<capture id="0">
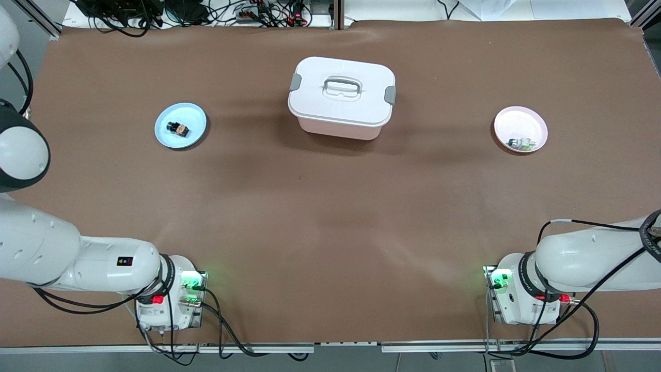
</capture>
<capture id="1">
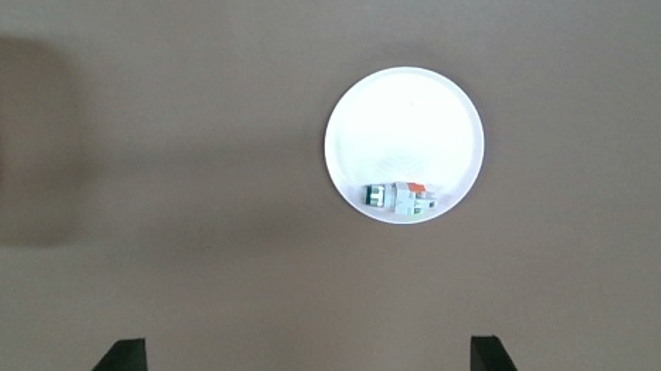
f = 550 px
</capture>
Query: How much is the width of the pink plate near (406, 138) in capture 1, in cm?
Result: 19 centimetres
